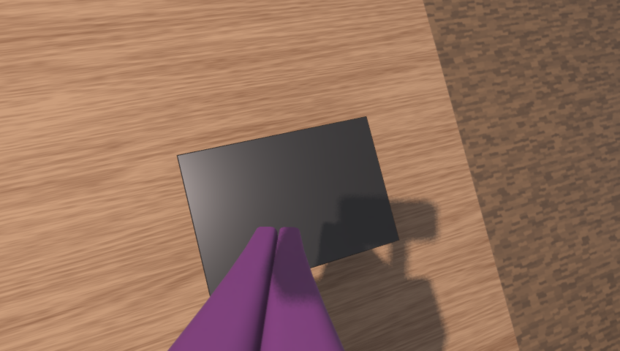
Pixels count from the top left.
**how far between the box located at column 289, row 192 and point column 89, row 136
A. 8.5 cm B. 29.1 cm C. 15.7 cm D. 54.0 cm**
C

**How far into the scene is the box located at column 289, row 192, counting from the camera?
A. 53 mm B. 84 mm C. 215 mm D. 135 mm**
C

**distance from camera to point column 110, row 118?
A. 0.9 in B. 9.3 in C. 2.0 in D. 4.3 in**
B

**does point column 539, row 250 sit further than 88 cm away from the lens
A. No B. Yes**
B

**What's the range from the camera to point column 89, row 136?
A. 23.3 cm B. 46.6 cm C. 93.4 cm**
A

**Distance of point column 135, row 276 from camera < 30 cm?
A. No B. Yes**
B

